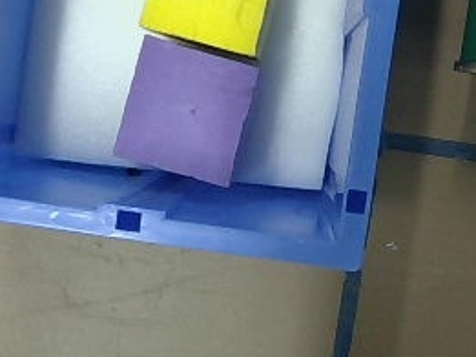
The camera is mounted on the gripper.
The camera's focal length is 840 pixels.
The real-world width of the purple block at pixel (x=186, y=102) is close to 6 centimetres.
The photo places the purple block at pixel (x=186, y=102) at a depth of 41 centimetres.
